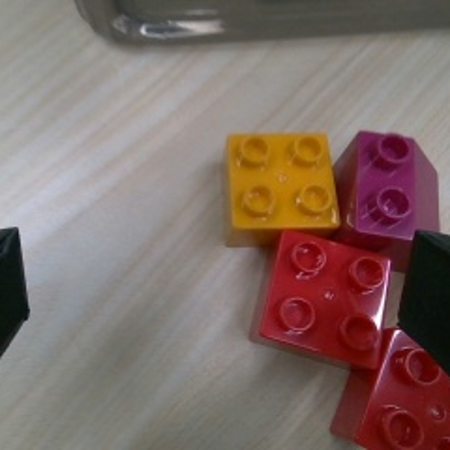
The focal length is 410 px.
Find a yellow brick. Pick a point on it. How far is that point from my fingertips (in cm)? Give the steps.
Where the fingertips would meet: pixel (210, 252), depth: about 11.4 cm
Yellow brick: pixel (282, 186), depth: about 12.2 cm
Ahead = object depth - fingertip depth = 12.2 - 11.4 = 0.8 cm
Right of the fingertips: about 2.2 cm
Down from the fingertips: about -1.9 cm
Total distance = sqrt(ahead^2 + right^2 + down^2) = sqrt(0.8^2 + 2.2^2 + (-1.9)^2) = 3.0 cm
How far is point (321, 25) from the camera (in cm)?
16.2
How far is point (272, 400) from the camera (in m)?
0.121
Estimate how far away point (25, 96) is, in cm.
15.8
